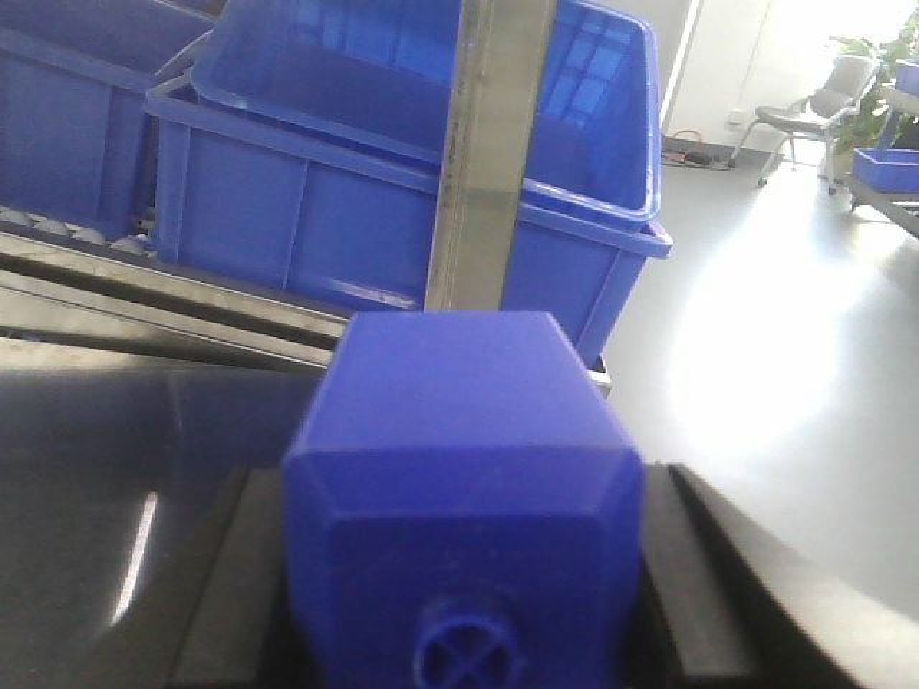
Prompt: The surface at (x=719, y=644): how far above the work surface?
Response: 0.292 meters.

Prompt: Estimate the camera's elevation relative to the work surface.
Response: 0.349 meters.

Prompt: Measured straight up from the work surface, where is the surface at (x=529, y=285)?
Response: 0.089 meters.

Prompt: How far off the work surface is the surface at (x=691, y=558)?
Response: 0.289 meters.

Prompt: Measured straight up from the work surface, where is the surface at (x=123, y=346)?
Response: 0.000 meters.

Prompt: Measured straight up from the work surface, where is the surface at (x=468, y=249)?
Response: 0.143 meters.

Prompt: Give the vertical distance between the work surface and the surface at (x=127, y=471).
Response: 0.000 meters.

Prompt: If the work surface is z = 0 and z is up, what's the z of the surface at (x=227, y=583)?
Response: 0.282 meters.

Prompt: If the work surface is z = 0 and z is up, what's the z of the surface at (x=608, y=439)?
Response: 0.306 meters.

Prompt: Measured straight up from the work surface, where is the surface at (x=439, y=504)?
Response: 0.301 meters.

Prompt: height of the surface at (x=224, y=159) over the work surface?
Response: 0.163 meters.

